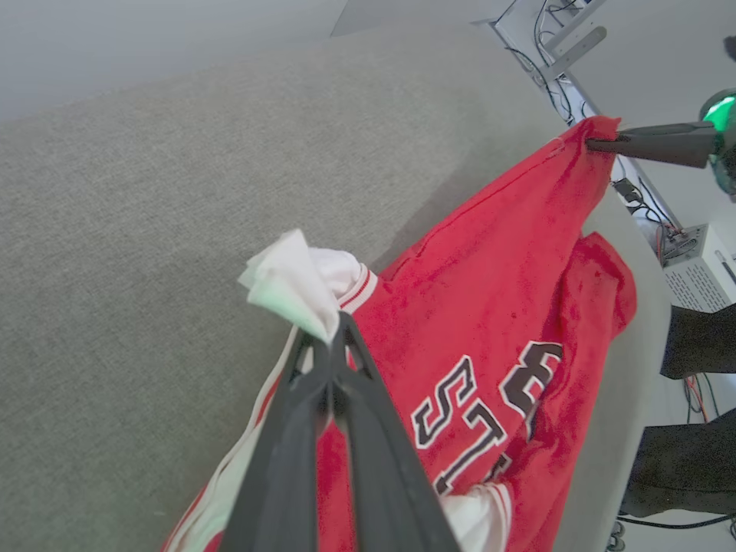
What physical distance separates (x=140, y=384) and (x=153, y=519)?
6.4 cm

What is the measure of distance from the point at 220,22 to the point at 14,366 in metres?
0.394

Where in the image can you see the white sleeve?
(290, 277)

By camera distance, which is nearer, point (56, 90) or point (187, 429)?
point (187, 429)

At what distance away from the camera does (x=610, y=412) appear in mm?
401

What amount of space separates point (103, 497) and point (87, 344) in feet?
0.242

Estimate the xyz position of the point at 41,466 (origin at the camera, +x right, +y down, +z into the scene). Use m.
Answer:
(-0.147, 0.087, 0.156)

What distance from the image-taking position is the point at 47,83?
1.020ft

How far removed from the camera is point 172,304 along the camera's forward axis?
209 mm

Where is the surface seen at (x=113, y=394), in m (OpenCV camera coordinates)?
(-0.129, 0.060, 0.181)

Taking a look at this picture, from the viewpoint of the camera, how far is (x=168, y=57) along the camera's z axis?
38.1cm

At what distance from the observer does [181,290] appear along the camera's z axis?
0.701 feet

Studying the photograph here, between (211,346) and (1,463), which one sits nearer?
(1,463)

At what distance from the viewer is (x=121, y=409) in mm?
180

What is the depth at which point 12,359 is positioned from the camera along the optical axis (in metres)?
0.164

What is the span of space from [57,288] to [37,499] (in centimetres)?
9.8

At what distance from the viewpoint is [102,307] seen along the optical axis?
191 millimetres

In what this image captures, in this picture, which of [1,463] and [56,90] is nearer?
[1,463]
